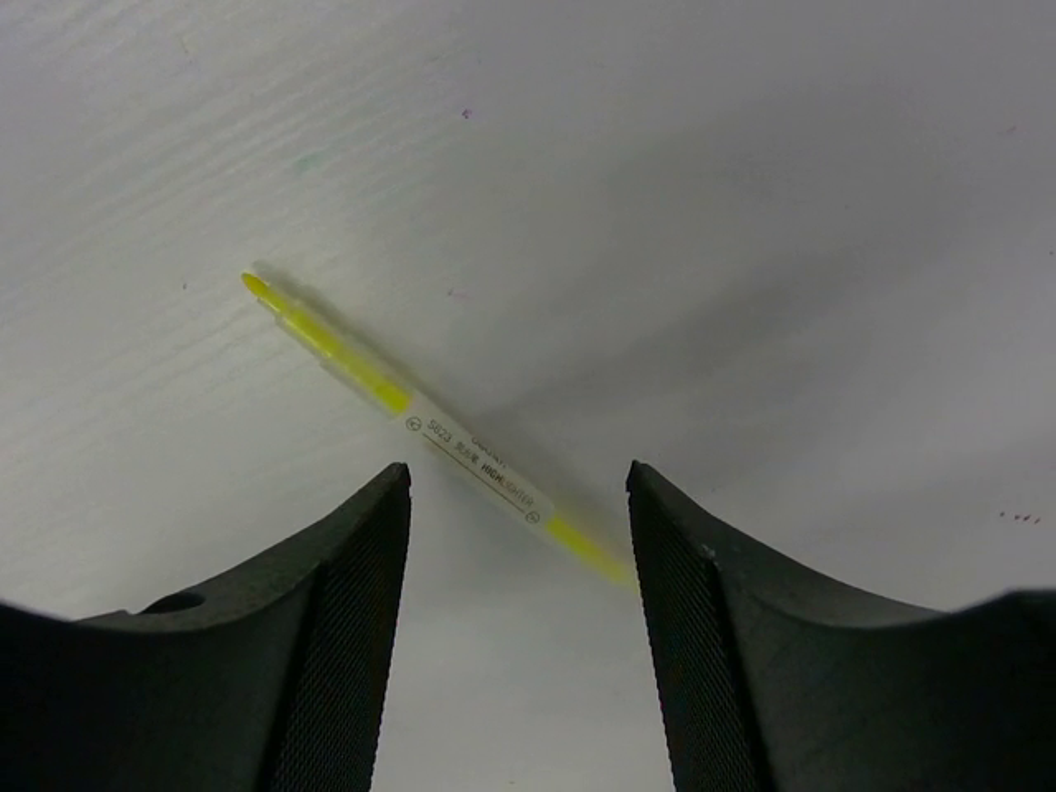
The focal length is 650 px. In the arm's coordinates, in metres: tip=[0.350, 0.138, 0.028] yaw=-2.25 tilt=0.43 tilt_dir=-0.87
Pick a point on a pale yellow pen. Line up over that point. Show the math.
Pale yellow pen: at (342, 355)
Where the gripper would land: (510, 442)
Offset right in the picture: about -0.039 m
Offset up in the picture: about 0.026 m
Picture right, in the arm's axes = (cos(yaw), sin(yaw)) = (cos(-2.25), sin(-2.25)) = (-0.628, -0.778)
Picture up, in the arm's axes = (-sin(yaw), cos(yaw)) = (0.778, -0.628)
Move = offset right * picture right + offset up * picture up = -0.039 * (-0.628, -0.778) + 0.026 * (0.778, -0.628) = (0.045, 0.014) m
New position = tip + move = (0.350, 0.138) + (0.045, 0.014) = (0.395, 0.152) m
Length of the move = sqrt(0.045^2 + 0.014^2) = 0.047 m
Already lined up (within 0.02 m)? 0.047 >= 0.02, so no
